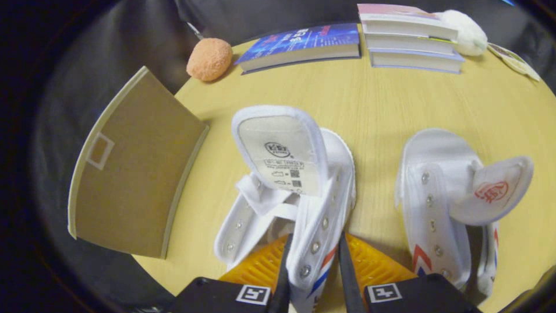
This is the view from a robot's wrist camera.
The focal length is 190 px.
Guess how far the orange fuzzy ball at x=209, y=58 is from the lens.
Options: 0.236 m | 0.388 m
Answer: 0.388 m
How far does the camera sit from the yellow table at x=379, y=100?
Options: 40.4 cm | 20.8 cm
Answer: 20.8 cm
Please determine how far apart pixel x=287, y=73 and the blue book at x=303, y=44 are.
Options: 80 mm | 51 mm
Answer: 80 mm
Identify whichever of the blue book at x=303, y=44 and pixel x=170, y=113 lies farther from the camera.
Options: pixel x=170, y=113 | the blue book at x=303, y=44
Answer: the blue book at x=303, y=44
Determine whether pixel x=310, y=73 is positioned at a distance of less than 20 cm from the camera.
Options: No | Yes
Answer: No
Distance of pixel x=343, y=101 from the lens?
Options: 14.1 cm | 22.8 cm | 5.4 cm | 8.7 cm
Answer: 22.8 cm
